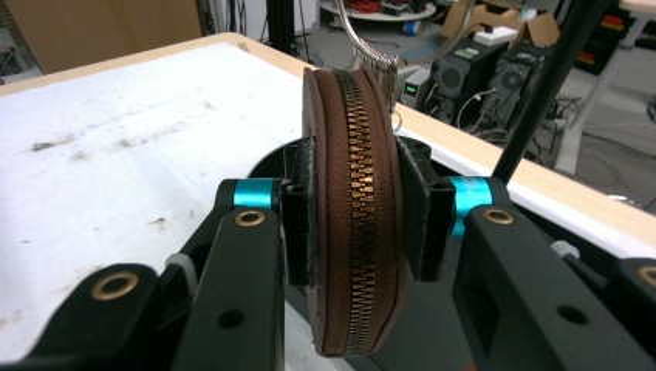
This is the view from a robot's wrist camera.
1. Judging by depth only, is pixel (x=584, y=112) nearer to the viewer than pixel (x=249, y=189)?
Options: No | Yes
No
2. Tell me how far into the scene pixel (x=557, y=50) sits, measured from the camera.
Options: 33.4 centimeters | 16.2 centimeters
16.2 centimeters
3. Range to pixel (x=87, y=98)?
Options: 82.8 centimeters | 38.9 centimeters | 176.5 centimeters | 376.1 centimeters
38.9 centimeters
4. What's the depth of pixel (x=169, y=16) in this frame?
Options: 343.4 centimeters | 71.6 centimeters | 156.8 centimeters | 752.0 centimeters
156.8 centimeters
